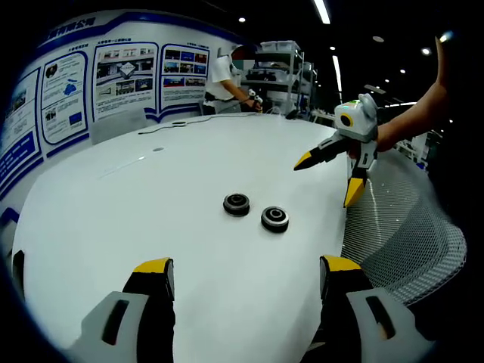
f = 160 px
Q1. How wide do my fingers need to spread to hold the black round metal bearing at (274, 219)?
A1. 4.1 centimetres

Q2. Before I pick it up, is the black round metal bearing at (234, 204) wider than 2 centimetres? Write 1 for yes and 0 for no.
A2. 1

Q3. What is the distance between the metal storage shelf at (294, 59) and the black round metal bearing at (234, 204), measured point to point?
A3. 262.8 centimetres

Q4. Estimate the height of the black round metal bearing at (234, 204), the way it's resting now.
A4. 2.0 centimetres

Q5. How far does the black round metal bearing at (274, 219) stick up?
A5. 1.9 centimetres

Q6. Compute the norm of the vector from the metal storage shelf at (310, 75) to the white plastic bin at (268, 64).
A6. 90.4 centimetres

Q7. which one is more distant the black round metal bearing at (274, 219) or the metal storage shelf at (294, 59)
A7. The metal storage shelf

